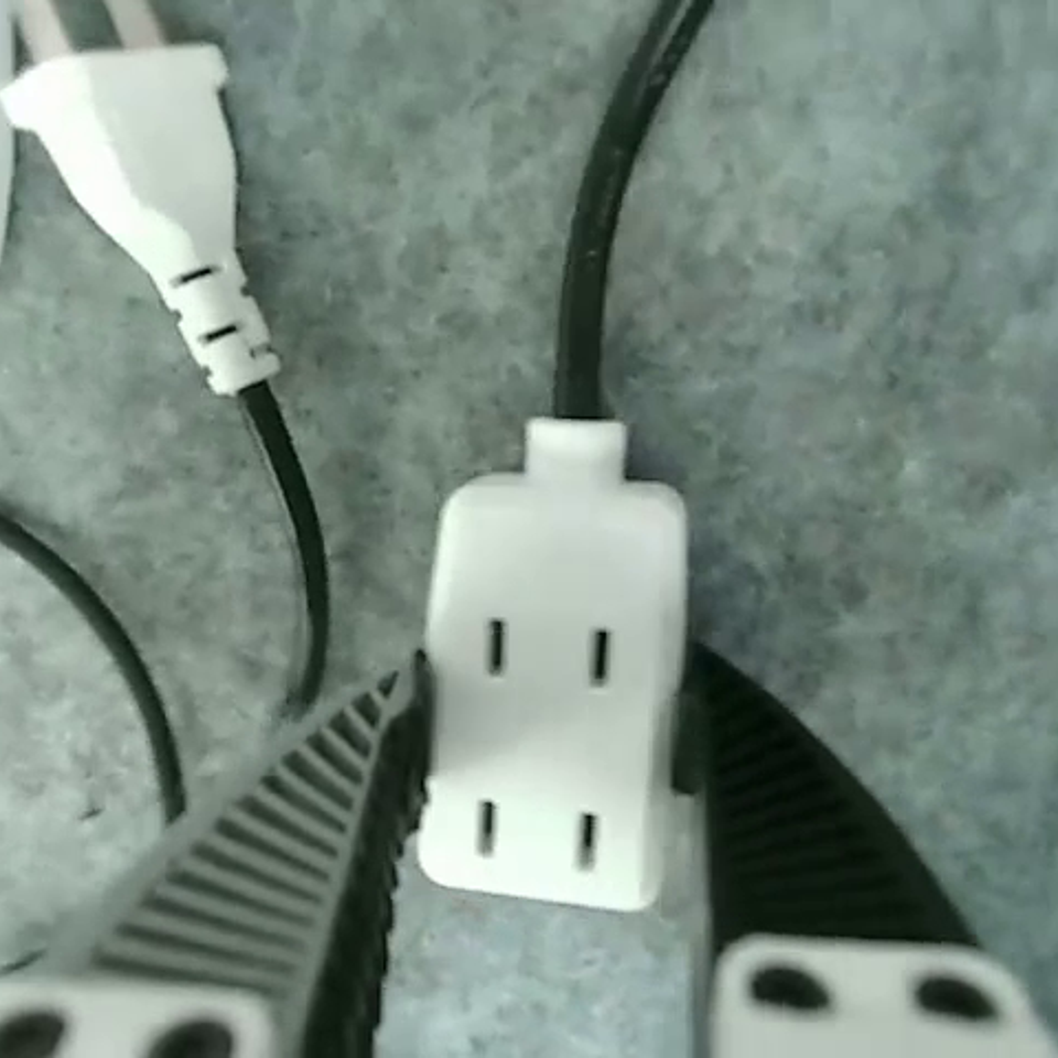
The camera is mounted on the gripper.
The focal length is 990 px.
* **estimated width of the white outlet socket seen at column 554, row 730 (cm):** 2.9
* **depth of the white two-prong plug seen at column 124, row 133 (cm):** 10.7
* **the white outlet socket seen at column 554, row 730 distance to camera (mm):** 113
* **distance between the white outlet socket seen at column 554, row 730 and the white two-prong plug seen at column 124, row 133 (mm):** 80
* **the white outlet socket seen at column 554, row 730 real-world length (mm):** 55
